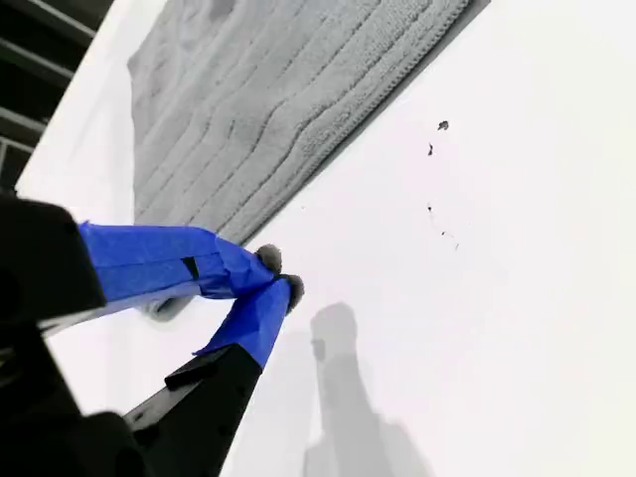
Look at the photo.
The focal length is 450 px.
depth of the surface at (x=521, y=444)
Options: 4 inches | 2 inches
4 inches
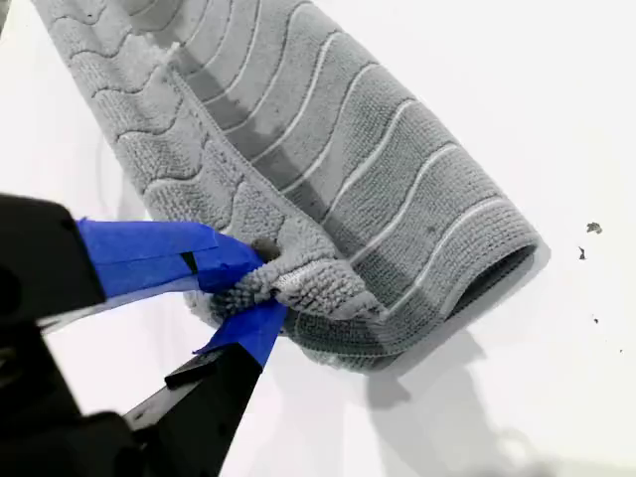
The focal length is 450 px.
depth of the surface at (x=532, y=172)
Round it.
6 inches.
